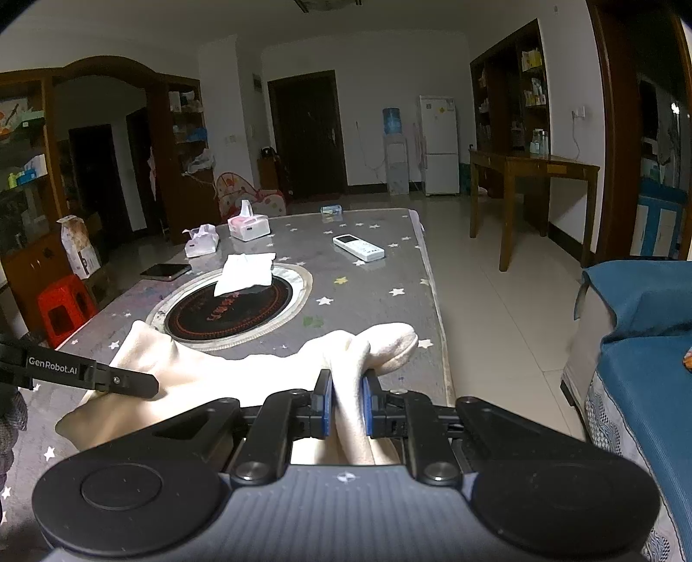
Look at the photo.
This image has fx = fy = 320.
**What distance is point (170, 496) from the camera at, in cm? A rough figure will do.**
4

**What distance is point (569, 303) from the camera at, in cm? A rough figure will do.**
156

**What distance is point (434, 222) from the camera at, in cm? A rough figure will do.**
309

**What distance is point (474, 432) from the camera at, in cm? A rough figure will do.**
7

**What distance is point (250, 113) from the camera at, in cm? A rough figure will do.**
372

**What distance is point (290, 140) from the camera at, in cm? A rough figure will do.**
441

